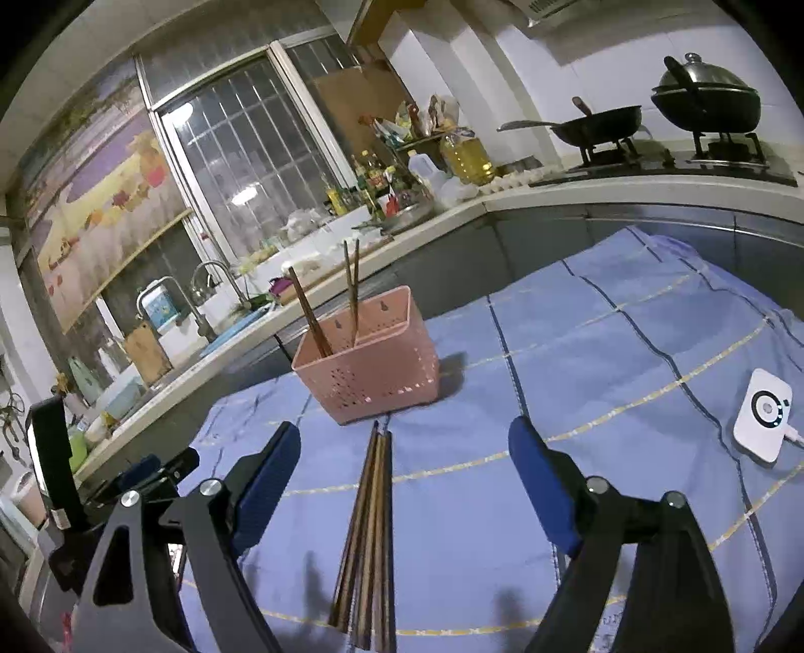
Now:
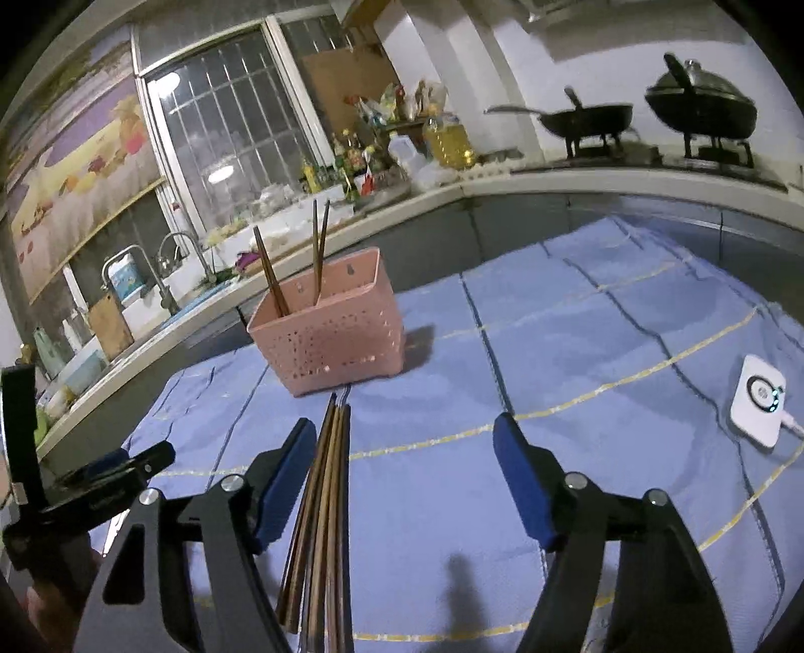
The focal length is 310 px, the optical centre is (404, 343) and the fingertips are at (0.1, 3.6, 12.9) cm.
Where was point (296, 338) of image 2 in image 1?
[338, 374]
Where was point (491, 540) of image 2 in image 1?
[518, 550]
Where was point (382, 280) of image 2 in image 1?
[414, 316]
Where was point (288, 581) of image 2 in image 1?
[340, 589]
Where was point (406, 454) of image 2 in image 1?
[444, 476]
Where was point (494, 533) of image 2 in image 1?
[520, 544]
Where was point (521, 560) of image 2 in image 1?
[536, 565]
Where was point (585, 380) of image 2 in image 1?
[601, 403]
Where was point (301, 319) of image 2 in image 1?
[342, 358]
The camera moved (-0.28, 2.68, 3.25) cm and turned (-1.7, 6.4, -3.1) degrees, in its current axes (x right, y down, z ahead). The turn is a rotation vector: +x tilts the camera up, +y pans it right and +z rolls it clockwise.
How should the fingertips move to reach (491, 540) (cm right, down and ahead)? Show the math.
Same point in image 1: (518, 550)
Lens distortion: too large to triangulate
Depth ≈ 16.2 cm
Right of the camera ≈ 5.5 cm
Down from the camera ≈ 12.5 cm
Offset = (right, down, depth) - fingertips = (5.5, 12.5, 16.2) - (0.1, 3.6, 12.9) = (5.4, 8.9, 3.3) cm
Would the fingertips close on that exact spot? no
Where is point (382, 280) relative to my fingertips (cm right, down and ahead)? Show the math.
Same point in image 1: (414, 316)
Lens distortion: too large to triangulate
Depth ≈ 32.3 cm
Right of the camera ≈ -2.4 cm
Down from the camera ≈ -6.7 cm
Offset = (right, down, depth) - fingertips = (-2.4, -6.7, 32.3) - (0.1, 3.6, 12.9) = (-2.5, -10.3, 19.4) cm
Would the fingertips close on that exact spot? no
